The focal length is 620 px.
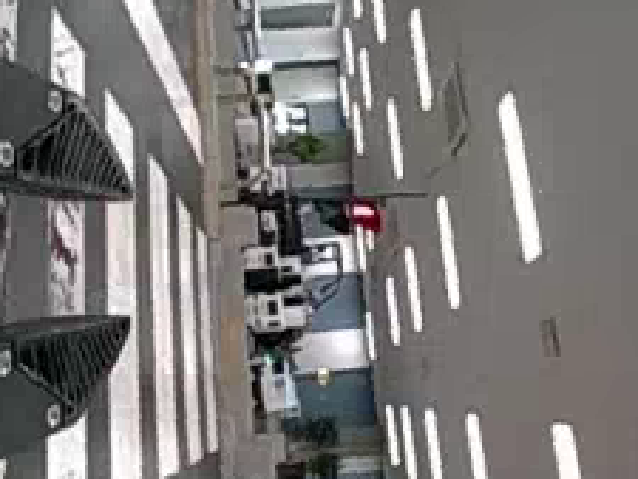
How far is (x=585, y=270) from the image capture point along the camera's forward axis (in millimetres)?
3407

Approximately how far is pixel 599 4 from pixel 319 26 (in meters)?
8.141

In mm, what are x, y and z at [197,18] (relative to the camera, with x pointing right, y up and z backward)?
(-1290, 2342, -6562)

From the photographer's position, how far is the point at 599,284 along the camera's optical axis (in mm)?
3274

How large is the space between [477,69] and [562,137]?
1560 mm

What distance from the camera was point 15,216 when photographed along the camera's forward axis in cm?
211.5

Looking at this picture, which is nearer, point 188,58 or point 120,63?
point 120,63

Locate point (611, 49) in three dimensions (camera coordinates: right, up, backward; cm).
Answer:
(142.7, 92.9, -299.9)

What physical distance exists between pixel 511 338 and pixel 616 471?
1530 millimetres

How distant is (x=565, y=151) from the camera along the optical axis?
3.561 metres

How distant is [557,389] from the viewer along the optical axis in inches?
154.72

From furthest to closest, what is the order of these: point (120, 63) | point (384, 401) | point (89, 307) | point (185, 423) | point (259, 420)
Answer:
point (384, 401) > point (259, 420) > point (185, 423) > point (120, 63) > point (89, 307)

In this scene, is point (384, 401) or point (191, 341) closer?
point (191, 341)

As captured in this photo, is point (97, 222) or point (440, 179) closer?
point (97, 222)

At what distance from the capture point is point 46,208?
2.385 meters

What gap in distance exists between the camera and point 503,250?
4.713 meters

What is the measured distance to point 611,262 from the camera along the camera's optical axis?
3.148 meters

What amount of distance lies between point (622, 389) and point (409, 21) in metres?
5.212

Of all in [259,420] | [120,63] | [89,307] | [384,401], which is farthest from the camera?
[384,401]

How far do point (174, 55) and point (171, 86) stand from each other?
0.408 m

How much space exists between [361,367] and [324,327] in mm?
907

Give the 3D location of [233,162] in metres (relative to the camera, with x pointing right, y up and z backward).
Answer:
(-1.041, 0.936, -7.571)

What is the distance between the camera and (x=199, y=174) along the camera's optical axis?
6.023 m
